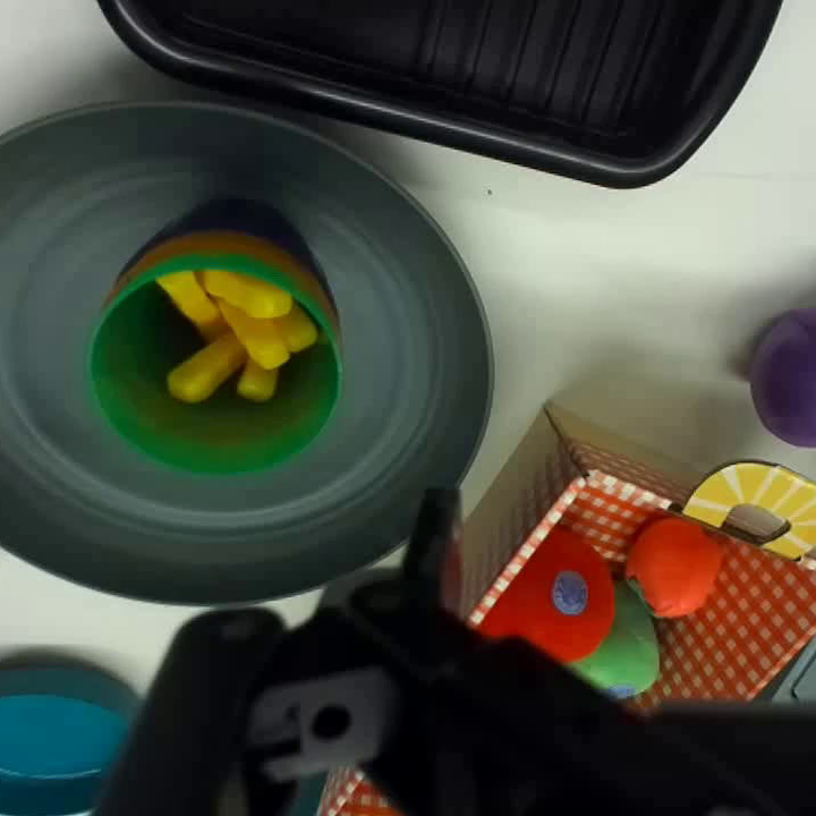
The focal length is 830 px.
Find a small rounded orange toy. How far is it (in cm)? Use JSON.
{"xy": [673, 566], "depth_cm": 46.3}
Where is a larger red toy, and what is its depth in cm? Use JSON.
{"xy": [553, 593], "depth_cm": 41.9}
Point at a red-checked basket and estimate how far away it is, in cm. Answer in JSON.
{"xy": [758, 617], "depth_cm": 45.6}
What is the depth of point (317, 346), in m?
0.302
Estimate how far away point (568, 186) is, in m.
0.382
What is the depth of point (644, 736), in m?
0.082
